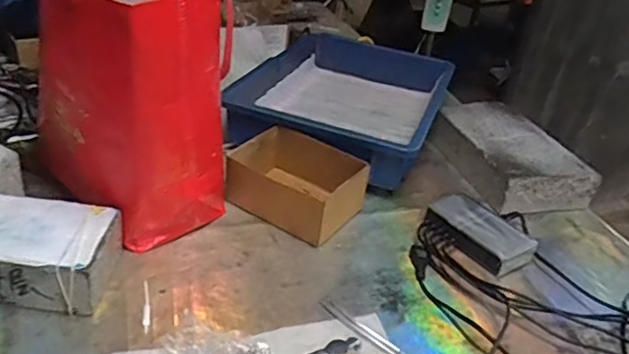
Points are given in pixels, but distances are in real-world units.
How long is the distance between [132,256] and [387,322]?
290 millimetres

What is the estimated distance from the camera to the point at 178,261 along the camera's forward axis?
65.5cm

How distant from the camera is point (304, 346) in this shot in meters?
0.560

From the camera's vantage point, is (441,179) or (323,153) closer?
(323,153)

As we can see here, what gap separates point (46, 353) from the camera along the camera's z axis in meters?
0.526

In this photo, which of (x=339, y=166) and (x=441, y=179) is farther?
(x=441, y=179)

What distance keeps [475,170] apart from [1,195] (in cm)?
61.7

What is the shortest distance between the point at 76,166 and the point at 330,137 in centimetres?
31.0

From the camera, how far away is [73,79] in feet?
1.841

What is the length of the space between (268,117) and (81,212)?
287 mm

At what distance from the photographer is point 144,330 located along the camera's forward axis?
0.562m

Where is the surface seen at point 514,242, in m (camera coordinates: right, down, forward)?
(0.242, 0.079, 0.706)

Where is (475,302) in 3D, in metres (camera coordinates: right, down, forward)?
(0.179, 0.139, 0.649)

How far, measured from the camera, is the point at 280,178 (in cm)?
80.1

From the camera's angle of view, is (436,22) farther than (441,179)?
Yes

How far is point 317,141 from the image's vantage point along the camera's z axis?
0.752m

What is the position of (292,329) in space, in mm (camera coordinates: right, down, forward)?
(-22, 151, 578)

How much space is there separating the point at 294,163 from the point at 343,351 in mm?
301

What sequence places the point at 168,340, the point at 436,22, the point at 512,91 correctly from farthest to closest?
the point at 512,91
the point at 436,22
the point at 168,340

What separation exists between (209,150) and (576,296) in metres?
0.448

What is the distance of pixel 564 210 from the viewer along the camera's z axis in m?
0.820

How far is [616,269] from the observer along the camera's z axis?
71.5 centimetres

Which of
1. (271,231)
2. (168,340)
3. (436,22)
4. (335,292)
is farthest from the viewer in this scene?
(436,22)
